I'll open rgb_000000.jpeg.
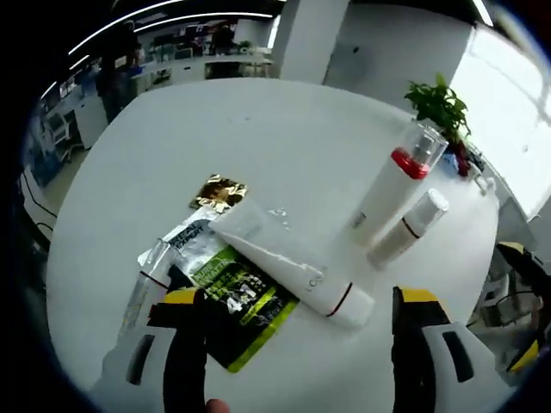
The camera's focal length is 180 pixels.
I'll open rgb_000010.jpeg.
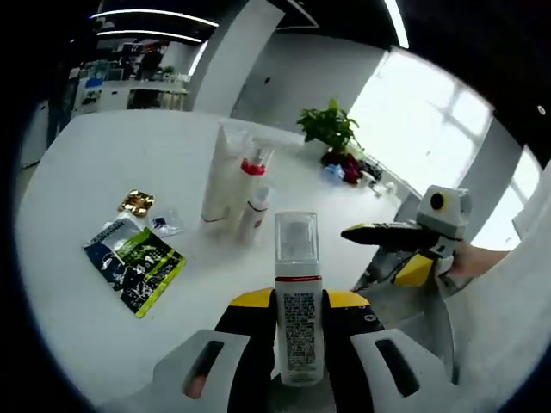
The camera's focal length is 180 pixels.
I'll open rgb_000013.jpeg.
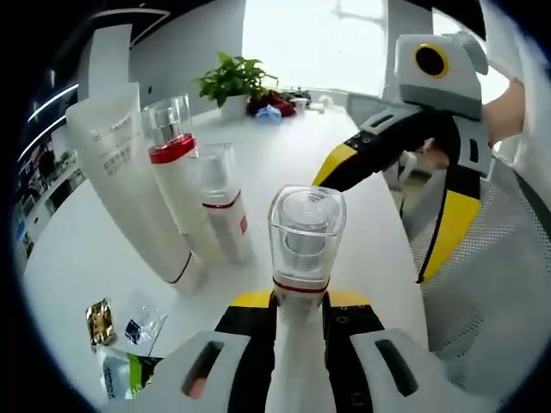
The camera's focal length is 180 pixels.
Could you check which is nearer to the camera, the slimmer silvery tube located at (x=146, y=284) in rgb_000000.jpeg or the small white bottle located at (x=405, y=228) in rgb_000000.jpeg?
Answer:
slimmer silvery tube
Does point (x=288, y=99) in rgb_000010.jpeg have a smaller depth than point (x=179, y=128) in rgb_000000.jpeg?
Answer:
no
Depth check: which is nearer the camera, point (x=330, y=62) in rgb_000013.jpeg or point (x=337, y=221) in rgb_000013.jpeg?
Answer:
point (x=337, y=221) in rgb_000013.jpeg
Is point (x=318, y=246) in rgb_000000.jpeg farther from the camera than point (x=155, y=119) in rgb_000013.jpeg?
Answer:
yes
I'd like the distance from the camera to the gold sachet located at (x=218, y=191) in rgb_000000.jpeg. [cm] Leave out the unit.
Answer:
23.5
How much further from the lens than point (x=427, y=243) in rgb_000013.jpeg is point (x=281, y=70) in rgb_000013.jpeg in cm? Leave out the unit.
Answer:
143.8
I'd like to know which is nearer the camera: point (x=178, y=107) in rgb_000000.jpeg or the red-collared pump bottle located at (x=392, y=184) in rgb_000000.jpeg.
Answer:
red-collared pump bottle located at (x=392, y=184) in rgb_000000.jpeg
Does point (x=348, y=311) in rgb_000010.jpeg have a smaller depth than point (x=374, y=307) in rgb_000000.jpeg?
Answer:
yes
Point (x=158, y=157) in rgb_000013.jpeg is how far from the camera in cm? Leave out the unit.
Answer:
10.4
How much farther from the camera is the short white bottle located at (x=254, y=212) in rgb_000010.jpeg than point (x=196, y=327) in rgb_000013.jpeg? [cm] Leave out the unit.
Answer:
14.6
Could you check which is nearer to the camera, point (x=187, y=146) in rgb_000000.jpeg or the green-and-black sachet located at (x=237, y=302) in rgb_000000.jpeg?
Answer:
green-and-black sachet located at (x=237, y=302) in rgb_000000.jpeg
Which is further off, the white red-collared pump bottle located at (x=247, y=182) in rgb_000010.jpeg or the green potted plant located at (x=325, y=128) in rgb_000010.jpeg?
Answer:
green potted plant
